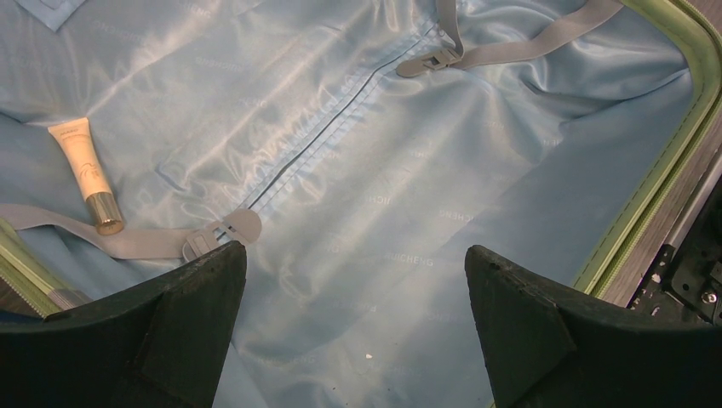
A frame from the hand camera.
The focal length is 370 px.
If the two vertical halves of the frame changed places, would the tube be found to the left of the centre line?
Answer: No.
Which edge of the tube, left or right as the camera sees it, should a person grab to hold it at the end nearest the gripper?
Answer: Right.
